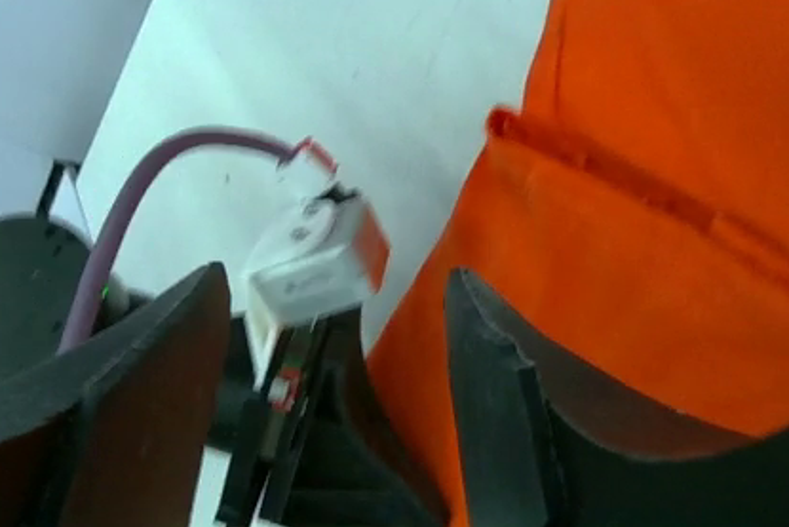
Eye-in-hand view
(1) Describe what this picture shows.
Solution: A gripper with dark fingers, a small white device and a purple cable is over a pale surface beside a piece of bright orange fabric.
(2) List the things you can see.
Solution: Orange fabric, dark gripper fingers, a white device, a purple cable, a pale surface
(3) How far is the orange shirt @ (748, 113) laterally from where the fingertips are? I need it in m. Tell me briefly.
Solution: Probably 0.142 m right.
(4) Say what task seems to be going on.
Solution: Possibly handling or folding fabric
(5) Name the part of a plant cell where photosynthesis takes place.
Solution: The chloroplast
